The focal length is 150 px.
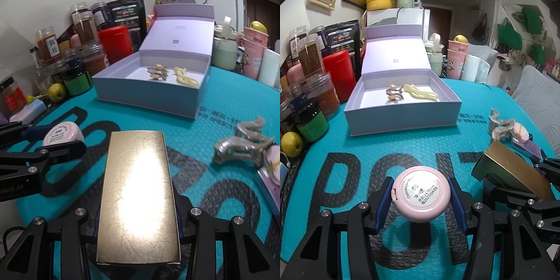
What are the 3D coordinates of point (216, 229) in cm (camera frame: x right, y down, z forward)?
(4.4, 5.1, 6.4)

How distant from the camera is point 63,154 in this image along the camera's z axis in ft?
0.391

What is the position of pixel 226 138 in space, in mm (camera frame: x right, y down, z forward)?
(106, -2, 159)

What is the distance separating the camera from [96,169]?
19.1cm

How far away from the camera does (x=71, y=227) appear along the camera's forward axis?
61 millimetres

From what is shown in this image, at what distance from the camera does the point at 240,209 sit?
4.94 inches

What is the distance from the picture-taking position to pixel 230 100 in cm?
26.5

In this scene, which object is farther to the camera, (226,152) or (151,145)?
(226,152)

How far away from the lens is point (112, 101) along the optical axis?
0.304 metres

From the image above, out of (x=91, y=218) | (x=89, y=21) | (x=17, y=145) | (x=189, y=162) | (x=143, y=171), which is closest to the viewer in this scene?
(x=91, y=218)

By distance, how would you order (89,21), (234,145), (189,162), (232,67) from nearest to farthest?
(234,145) → (189,162) → (89,21) → (232,67)

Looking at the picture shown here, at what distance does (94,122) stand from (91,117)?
0.077 feet

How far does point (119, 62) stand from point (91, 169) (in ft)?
0.944

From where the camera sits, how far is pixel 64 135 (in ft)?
0.460

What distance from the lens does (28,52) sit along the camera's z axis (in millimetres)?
316

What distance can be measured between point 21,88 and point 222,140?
0.567 m

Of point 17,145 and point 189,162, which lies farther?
point 17,145

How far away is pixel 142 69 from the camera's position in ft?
1.385

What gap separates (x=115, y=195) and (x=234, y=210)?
13.5 cm

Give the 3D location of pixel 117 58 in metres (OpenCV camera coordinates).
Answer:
(-0.069, -0.252, 0.404)

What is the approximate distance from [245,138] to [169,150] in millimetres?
107

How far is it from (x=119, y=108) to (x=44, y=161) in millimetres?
205

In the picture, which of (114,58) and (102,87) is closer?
(102,87)
